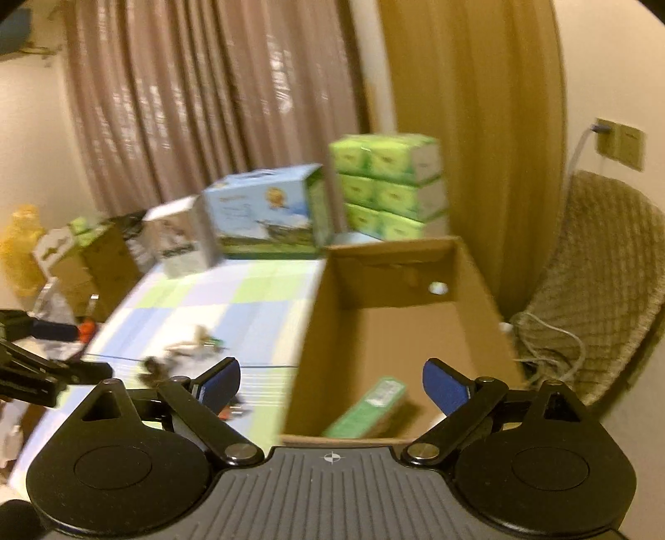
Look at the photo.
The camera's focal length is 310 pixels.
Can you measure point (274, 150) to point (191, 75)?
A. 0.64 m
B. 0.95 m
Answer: A.
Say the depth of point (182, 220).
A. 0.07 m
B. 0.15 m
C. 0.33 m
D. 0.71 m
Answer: D.
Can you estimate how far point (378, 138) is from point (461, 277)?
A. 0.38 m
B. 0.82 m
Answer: A.
